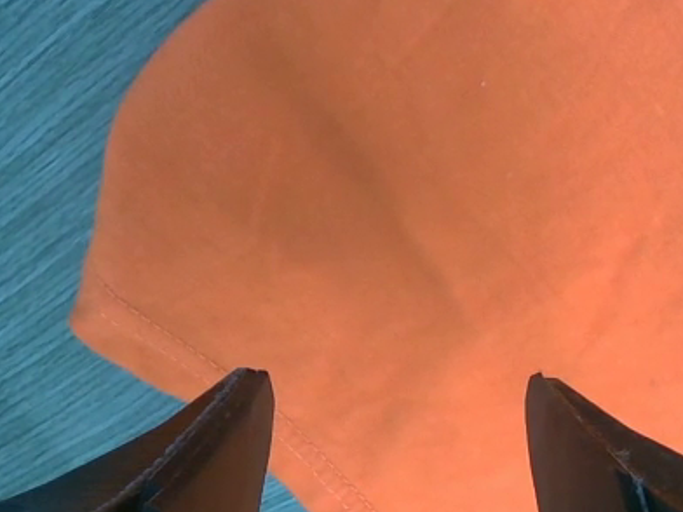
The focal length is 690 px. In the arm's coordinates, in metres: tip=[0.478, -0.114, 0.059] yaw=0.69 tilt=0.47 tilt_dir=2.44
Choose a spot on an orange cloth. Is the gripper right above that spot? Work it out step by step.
Orange cloth: at (626, 140)
Going straight down, the gripper lands at: (412, 308)
Gap right in the picture ≈ 0.051 m
Gap up in the picture ≈ 0.046 m
Picture right, in the arm's axes = (cos(yaw), sin(yaw)) = (cos(0.69), sin(0.69)) = (0.771, 0.637)
Picture up, in the arm's axes = (-sin(yaw), cos(yaw)) = (-0.637, 0.771)
Move = gap right × picture right + gap up × picture up = 0.051 × (0.771, 0.637) + 0.046 × (-0.637, 0.771) = (0.010, 0.068) m
Goal = tip + move = (0.478, -0.114) + (0.010, 0.068) = (0.488, -0.046) m
Distance to move = √(0.010² + 0.068²) = 0.069 m
Lined up (within 0.02 m)? 0.069 ≥ 0.02, so no
